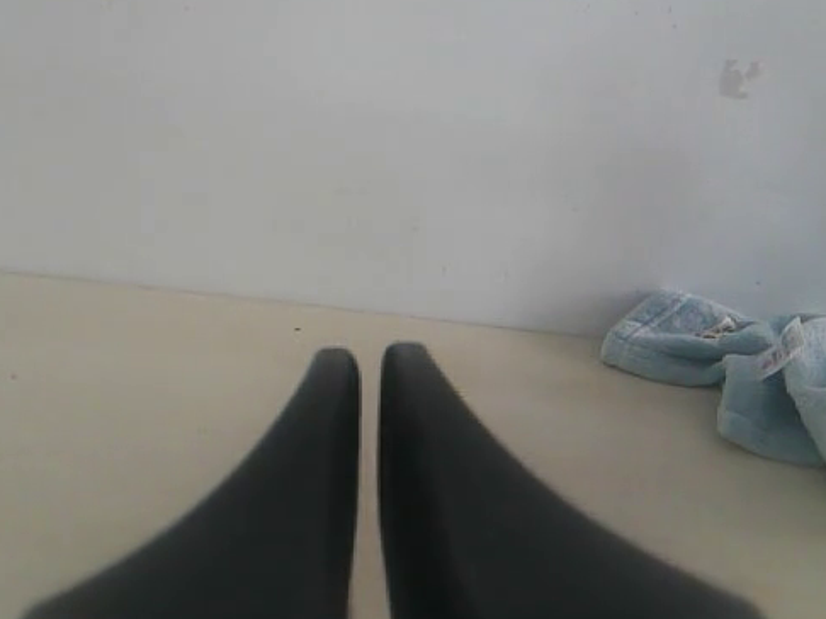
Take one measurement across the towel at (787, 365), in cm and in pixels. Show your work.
Physical size ≈ 10.0 cm
Endpoints: (751, 449), (810, 315)
Apparent size = √((810 - 751)² + (449 - 315)²) = 146 px
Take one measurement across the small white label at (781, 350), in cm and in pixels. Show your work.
Physical size ≈ 4.1 cm
Endpoints: (759, 373), (801, 331)
Apparent size = √((801 - 759)² + (373 - 331)²) = 59 px
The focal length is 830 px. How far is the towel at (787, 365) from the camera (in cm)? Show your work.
Distance = focal length · physical size / apparent size = 830 · 10.0 / 146 = 56.8 cm
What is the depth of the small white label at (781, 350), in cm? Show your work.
Distance = focal length · physical size / apparent size = 830 · 4.1 / 59 = 57.7 cm
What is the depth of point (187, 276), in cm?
72.5
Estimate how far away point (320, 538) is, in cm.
6.8
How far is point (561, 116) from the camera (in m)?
0.678
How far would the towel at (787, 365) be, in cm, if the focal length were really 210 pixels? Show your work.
Distance = focal length · physical size / apparent size = 210 · 10.0 / 146 = 14.4 cm
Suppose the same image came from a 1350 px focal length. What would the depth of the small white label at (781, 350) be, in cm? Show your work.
Distance = focal length · physical size / apparent size = 1350 · 4.1 / 59 = 93.8 cm
